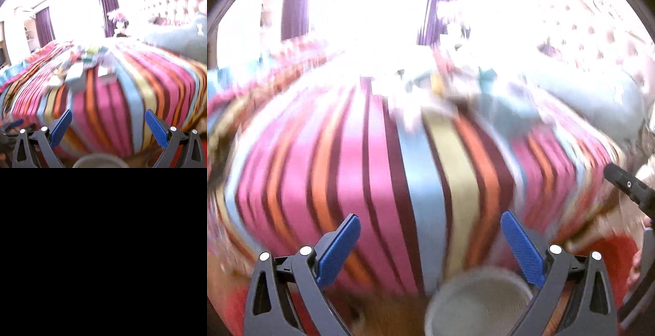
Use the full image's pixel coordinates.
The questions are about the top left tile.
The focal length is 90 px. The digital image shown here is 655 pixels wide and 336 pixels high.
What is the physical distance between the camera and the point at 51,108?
0.214m

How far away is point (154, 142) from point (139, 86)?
24.8 centimetres

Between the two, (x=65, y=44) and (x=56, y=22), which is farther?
(x=56, y=22)

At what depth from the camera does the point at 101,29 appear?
99.24 inches

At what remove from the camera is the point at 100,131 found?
0.656ft

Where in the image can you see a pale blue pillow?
(187, 39)

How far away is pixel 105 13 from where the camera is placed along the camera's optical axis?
2.089 m

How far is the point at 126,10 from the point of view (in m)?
1.500

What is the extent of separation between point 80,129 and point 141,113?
0.499 ft

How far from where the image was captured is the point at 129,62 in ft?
1.107

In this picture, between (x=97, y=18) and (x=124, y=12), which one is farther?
(x=97, y=18)

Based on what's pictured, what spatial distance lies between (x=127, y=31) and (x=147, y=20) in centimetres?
65.5

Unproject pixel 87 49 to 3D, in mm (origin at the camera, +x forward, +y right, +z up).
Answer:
(427, -83, 174)

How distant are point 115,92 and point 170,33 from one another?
20.87 inches

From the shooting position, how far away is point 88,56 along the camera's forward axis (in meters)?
0.366

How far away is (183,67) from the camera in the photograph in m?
0.235

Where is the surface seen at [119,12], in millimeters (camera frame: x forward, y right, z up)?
(1553, 335, 1658)

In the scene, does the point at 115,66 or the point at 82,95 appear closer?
the point at 82,95
